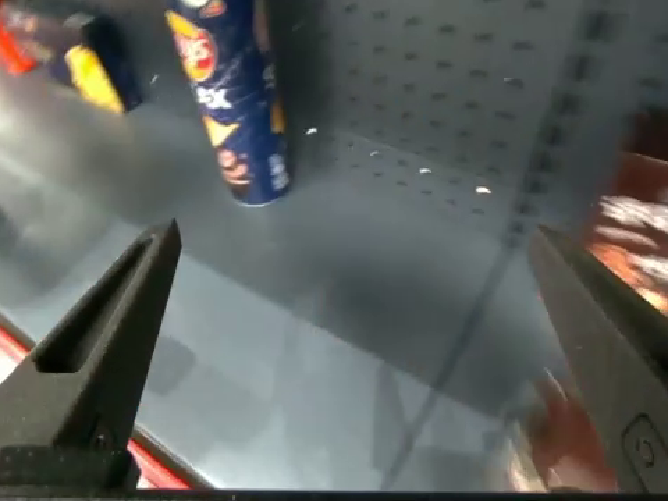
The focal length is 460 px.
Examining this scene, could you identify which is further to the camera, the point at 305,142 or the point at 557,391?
the point at 305,142

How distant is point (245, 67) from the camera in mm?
329

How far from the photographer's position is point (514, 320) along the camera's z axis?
14.03 inches

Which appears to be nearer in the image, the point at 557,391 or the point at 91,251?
the point at 557,391

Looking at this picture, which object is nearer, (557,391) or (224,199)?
(557,391)

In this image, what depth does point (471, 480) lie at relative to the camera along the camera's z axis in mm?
290

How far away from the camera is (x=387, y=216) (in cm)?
42.7

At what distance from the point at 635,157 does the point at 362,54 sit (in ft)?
0.653

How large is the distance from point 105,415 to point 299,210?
1.193ft

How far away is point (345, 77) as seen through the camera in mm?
372

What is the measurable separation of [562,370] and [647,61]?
0.207 meters

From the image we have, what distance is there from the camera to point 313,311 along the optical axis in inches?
14.72

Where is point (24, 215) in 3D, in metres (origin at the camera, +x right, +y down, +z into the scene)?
(-0.317, -0.036, 0.455)

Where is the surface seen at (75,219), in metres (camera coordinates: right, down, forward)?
(-0.258, -0.031, 0.447)

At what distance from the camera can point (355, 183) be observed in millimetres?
452

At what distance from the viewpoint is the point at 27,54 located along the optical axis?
0.568 meters

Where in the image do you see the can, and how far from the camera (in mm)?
[228, 103], 343 mm

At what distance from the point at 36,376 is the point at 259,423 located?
0.269 metres
